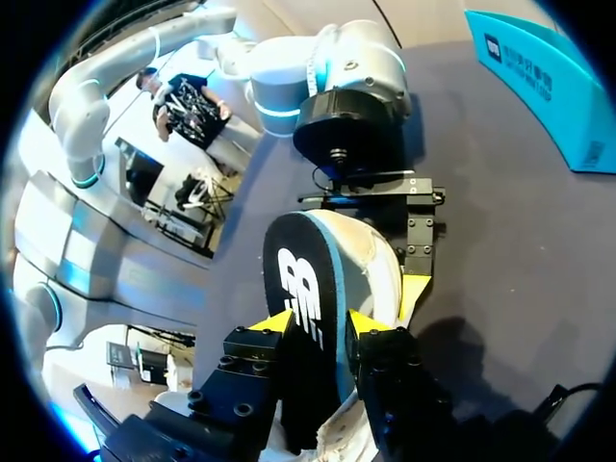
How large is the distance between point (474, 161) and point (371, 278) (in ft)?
0.66

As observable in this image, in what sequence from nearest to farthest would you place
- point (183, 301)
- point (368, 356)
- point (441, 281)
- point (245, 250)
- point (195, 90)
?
1. point (368, 356)
2. point (441, 281)
3. point (245, 250)
4. point (183, 301)
5. point (195, 90)

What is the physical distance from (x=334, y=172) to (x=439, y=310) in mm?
152

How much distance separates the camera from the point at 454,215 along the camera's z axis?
0.17 metres

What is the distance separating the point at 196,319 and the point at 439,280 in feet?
2.54

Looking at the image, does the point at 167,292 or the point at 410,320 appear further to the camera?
the point at 167,292

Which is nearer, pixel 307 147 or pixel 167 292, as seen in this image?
pixel 307 147

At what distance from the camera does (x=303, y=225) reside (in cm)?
10.2

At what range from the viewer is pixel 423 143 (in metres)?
0.23

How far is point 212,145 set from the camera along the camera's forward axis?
1.29 meters

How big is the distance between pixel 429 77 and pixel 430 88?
0.06m

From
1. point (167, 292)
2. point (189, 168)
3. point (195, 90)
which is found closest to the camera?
point (167, 292)

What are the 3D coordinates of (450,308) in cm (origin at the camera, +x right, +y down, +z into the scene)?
(11.4, 6.3, 14.4)

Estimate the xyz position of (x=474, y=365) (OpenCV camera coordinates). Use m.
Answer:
(0.129, 0.109, 0.109)

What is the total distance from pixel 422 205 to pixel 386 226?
0.08 meters

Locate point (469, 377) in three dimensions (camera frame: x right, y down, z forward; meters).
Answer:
(0.126, 0.120, 0.106)

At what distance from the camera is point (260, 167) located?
17.57 inches

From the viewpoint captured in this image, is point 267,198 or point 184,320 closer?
point 267,198

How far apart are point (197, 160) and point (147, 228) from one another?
2.43 meters

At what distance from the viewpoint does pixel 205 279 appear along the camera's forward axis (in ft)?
2.18

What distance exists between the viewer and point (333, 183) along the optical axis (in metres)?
0.18

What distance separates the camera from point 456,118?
0.21 metres

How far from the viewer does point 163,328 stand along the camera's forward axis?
1.703 ft
